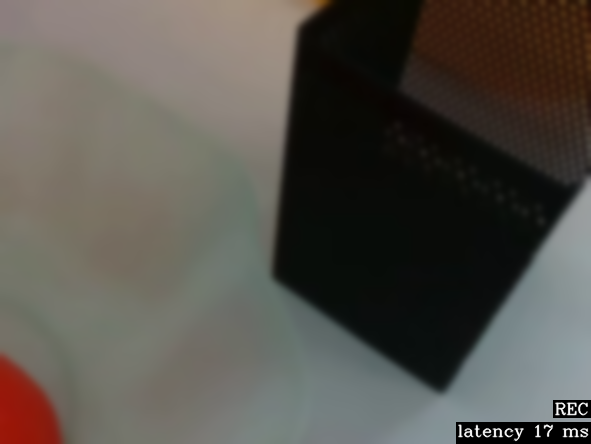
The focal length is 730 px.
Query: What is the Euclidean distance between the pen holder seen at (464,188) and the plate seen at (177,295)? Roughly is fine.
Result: 12 cm
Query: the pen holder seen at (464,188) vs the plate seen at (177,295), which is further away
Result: the plate
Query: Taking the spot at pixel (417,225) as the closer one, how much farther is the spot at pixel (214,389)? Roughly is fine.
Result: 5 cm
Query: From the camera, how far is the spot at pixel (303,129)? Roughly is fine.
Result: 19 cm
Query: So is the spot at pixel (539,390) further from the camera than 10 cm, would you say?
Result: yes
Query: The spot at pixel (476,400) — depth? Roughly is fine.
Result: 24 cm
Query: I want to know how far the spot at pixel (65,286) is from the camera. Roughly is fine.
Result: 25 cm
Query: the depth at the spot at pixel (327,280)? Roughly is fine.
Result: 23 cm
